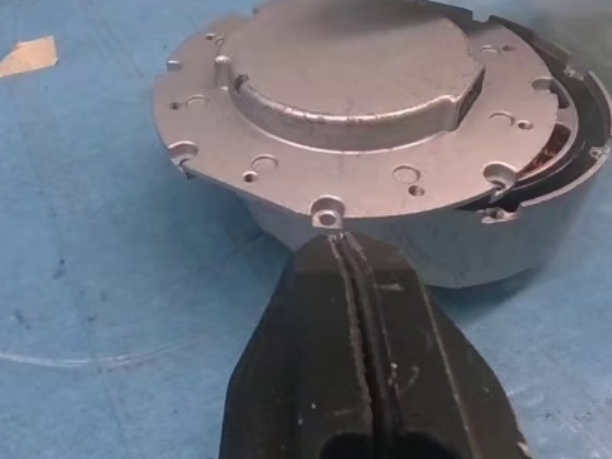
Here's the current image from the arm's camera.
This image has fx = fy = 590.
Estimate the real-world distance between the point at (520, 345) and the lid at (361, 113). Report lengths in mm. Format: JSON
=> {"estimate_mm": 65}
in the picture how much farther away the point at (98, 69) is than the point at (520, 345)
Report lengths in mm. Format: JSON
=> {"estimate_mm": 79}
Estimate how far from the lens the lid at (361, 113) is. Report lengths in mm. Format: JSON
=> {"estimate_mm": 117}
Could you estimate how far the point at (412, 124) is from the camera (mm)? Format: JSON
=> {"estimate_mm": 119}
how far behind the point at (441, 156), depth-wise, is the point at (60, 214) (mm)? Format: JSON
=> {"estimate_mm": 42}
